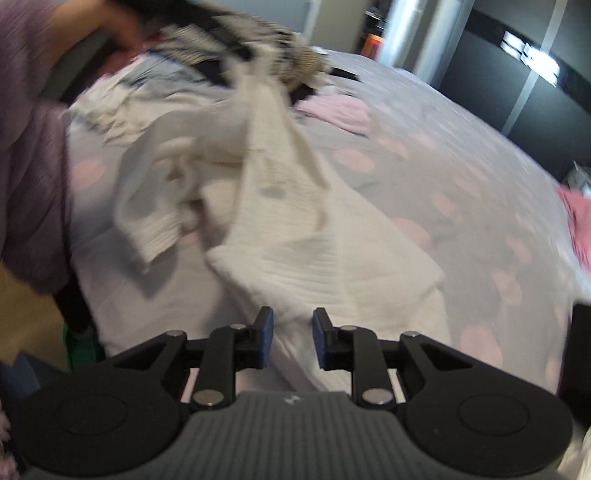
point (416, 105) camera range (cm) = 91.2
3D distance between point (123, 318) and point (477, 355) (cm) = 36.6
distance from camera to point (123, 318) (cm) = 21.3
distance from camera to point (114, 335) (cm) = 20.1
